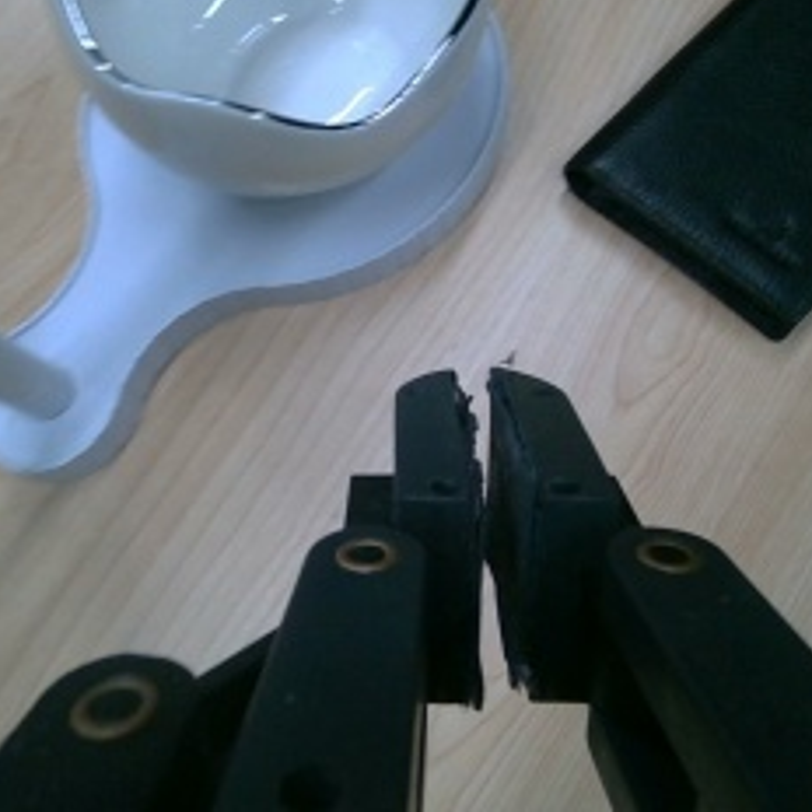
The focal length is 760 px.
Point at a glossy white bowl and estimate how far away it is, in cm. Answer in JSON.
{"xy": [274, 75], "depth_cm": 28.9}
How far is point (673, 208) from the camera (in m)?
0.251
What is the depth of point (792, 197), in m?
0.248
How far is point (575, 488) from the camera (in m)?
0.079
